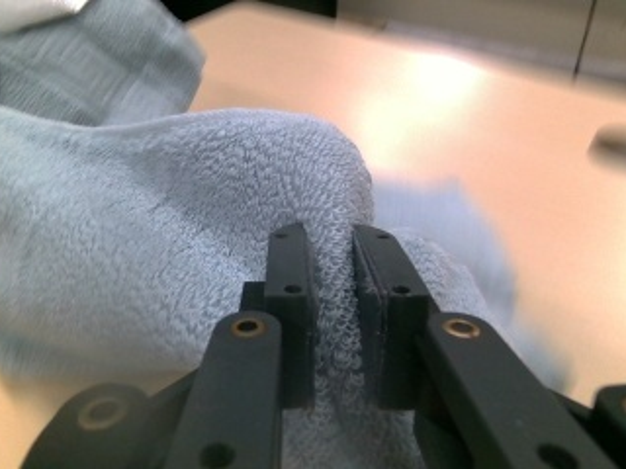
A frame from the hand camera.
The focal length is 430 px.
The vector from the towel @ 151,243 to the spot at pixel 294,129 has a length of 62 mm.
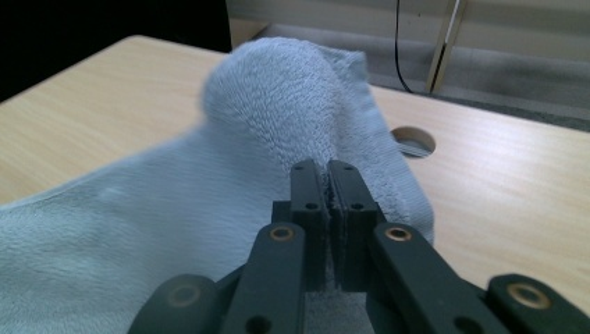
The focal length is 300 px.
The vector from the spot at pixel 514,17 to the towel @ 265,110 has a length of 1414 mm.
